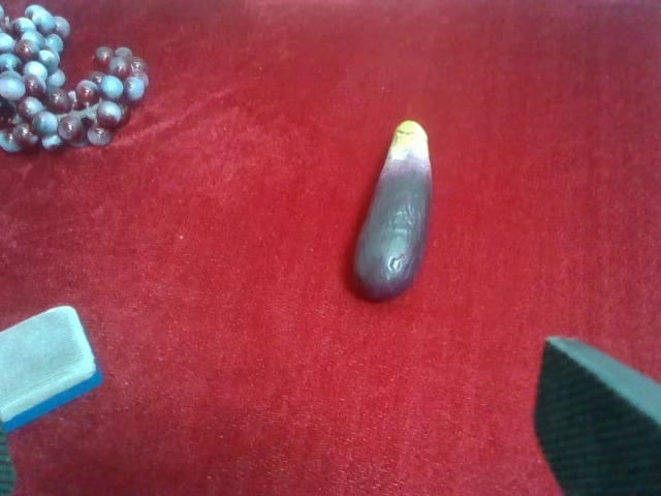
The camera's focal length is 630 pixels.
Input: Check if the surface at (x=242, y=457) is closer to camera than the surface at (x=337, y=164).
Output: Yes
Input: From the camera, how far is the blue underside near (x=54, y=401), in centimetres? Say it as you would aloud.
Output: Thirty-eight centimetres
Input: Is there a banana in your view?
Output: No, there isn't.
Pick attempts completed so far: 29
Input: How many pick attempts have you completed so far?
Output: I have completed 29 pick attempts so far.
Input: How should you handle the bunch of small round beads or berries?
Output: I should grip it gently so that none of the little round pieces get crushed or pulled off.
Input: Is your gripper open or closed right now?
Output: My gripper is open, with its fingers set wide apart.
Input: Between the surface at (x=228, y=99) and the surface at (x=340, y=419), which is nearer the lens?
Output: The surface at (x=340, y=419)
